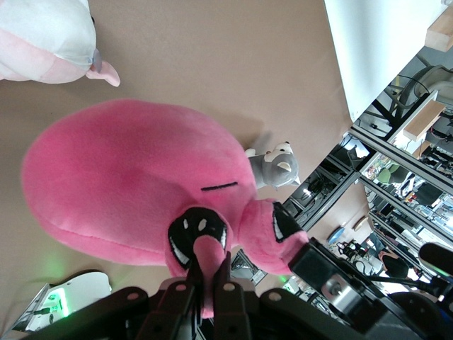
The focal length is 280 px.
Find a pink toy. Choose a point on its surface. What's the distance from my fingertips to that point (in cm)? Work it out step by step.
Where the fingertips would meet: pixel (211, 276), depth: about 16.4 cm
Pink toy: pixel (134, 182), depth: about 19.0 cm
Forward = object depth - fingertip depth = 19.0 - 16.4 = 2.6 cm
Right of the fingertips: about -5.5 cm
Down from the fingertips: about -5.6 cm
Distance = sqrt(forward^2 + right^2 + down^2) = sqrt(2.6^2 + (-5.5)^2 + (-5.6)^2) = 8.3 cm
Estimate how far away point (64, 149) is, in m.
0.186
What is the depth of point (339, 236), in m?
2.355
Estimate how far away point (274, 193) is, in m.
1.110
